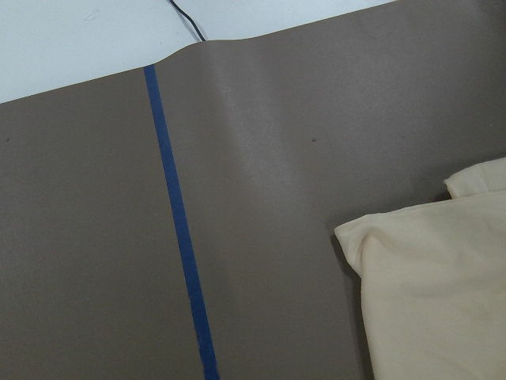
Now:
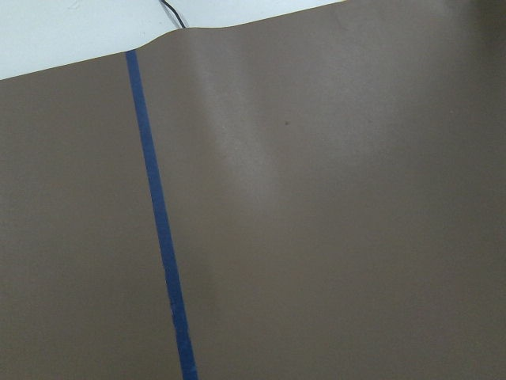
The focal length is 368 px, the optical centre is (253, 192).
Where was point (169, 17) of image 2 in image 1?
[186, 26]
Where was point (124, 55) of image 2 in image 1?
[142, 70]
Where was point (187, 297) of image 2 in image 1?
[213, 329]
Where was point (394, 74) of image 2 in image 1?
[428, 85]
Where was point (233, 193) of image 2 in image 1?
[259, 216]
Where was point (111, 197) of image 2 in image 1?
[132, 222]
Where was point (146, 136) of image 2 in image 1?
[167, 156]
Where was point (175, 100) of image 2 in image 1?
[196, 117]
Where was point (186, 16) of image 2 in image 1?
[204, 26]
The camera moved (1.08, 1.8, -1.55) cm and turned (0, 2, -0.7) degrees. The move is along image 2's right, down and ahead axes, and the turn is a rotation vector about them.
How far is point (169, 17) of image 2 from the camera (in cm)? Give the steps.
Same point in image 1: (186, 26)
Lens distortion: small
Without the rotation = (186, 26) rotated by (0, -2, 0.7) degrees = (175, 24)
Shift in y = 24 - 17 = 7 px, too small to triangulate
Depth ≈ 49.2 cm
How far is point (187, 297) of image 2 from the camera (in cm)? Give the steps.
Same point in image 1: (213, 329)
Lens distortion: small
Without the rotation = (213, 329) rotated by (0, -2, 0.7) degrees = (198, 329)
Shift in y = 329 - 297 = 32 px
Pixels from centre = 329 - 192 = 137 px
Depth = (focal length * move down - pixels from centre * move ahead) / shift = (368 * 1.8 - 137 * (-1.55)) / 32 = (662.4 - (-212.35)) / 32 = 874.75 / 32 = 27.3 cm
